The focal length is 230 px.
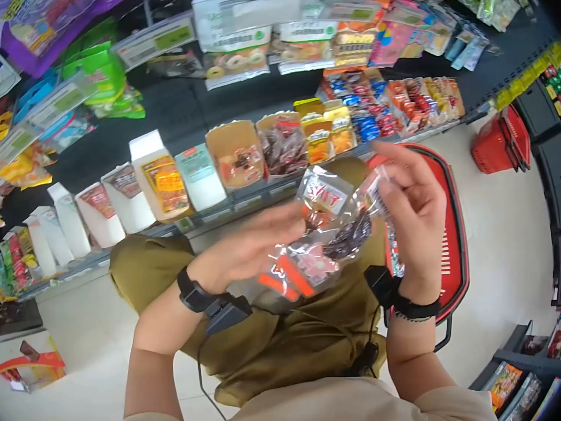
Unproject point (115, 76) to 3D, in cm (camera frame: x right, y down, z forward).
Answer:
(-23.1, -19.5, 21.9)

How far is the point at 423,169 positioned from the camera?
0.178m

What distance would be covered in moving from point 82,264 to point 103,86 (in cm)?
55.5

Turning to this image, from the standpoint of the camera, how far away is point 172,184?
1.813ft

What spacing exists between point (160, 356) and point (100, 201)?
45.8cm

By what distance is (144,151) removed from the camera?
444 millimetres

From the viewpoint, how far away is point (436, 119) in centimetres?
71.3

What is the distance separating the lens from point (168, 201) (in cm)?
57.4

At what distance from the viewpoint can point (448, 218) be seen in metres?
0.529

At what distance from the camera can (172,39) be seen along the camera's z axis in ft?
0.562

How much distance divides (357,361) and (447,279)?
1.329ft

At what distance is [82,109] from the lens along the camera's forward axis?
273mm

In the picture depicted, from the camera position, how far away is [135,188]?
1.795ft

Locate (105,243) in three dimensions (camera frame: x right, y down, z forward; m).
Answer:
(-0.507, 0.097, 0.515)

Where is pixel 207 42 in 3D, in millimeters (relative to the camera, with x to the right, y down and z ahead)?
(-105, -257, 265)
